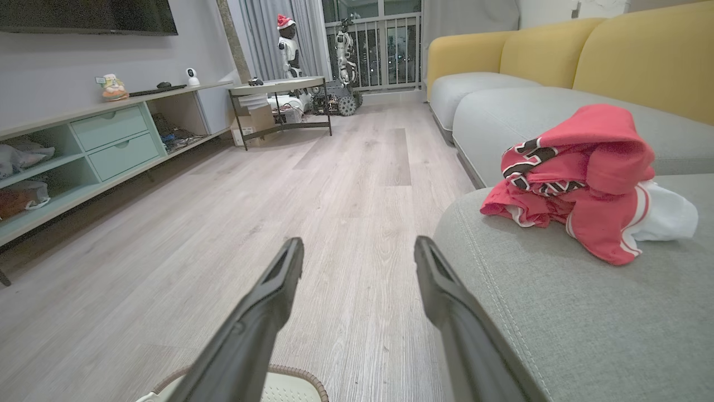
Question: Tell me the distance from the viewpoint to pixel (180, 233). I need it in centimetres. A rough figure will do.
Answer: 120 cm

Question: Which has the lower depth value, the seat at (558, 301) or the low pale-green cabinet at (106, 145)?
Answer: The seat

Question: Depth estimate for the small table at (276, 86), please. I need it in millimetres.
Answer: 2224 mm

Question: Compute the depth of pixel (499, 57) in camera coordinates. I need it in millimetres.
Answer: 2504 mm

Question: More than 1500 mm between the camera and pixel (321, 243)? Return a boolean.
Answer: False

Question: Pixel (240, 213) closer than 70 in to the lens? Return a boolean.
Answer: True

